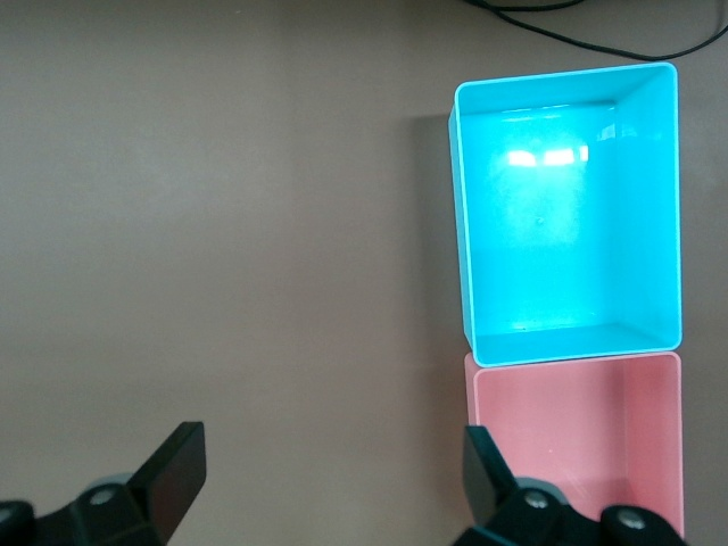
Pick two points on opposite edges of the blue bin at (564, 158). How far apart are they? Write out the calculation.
Actual size ≈ 32.4 cm
Opposite edges: (560, 72), (581, 356)
Size in pixels = sqrt((581 - 560)^2 + (356 - 72)^2) = 285 px
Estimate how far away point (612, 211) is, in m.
0.590
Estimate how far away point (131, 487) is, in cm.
11.4
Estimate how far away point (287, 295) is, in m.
0.607
